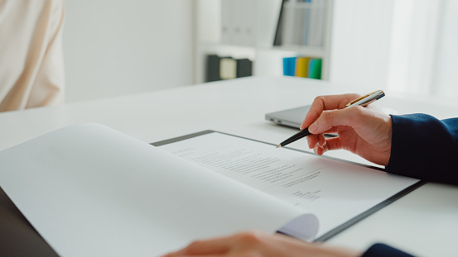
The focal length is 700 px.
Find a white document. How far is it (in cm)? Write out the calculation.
Location: (294, 175)
Endpoints: (162, 145), (411, 185)
Span in pixels = sqrt((411 - 162)^2 + (185 - 145)^2) = 252 px
Physical span: about 27.8 cm
Depth = focal length * physical span / span in pixels = 700 * 27.8 / 252 = 77.2 cm
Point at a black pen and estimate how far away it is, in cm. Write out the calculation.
Location: (350, 104)
Endpoints: (277, 147), (383, 91)
Span in pixels = sqrt((383 - 277)^2 + (147 - 91)^2) = 120 px
Physical span: about 15.1 cm
Depth = focal length * physical span / span in pixels = 700 * 15.1 / 120 = 88.1 cm
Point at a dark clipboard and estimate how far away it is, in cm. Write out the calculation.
Location: (339, 227)
Endpoints: (152, 143), (386, 205)
Span in pixels = sqrt((386 - 152)^2 + (205 - 143)^2) = 242 px
Physical span: about 23.2 cm
Depth = focal length * physical span / span in pixels = 700 * 23.2 / 242 = 67.1 cm
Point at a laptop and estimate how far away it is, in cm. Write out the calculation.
Location: (289, 116)
Endpoints: (266, 119), (306, 113)
Span in pixels = sqrt((306 - 266)^2 + (119 - 113)^2) = 40 px
Physical span: about 5.9 cm
Depth = focal length * physical span / span in pixels = 700 * 5.9 / 40 = 103.2 cm
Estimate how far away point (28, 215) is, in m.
0.672
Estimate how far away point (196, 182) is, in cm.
68.0
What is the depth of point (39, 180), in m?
0.720
